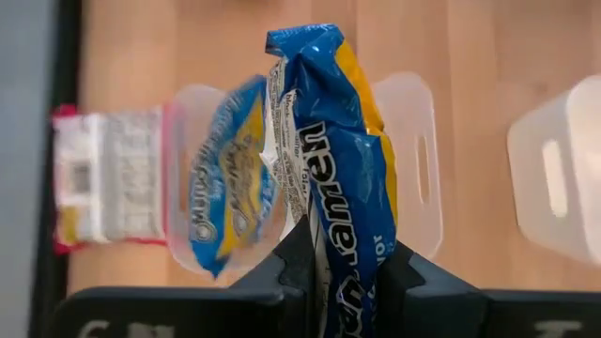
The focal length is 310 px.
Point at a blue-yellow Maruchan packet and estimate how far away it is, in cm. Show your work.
Pixel: (317, 85)
Edges: (305, 27), (375, 315)
Size in the image = sqrt((375 - 305)**2 + (315 - 27)**2) = 296 px
True size ~ 7.5 cm
Distance = focal length * true size / size in the image = 310 * 7.5 / 296 = 7.9 cm
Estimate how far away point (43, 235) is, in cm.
28.4
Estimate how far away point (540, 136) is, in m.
0.250
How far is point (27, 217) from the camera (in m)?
0.299
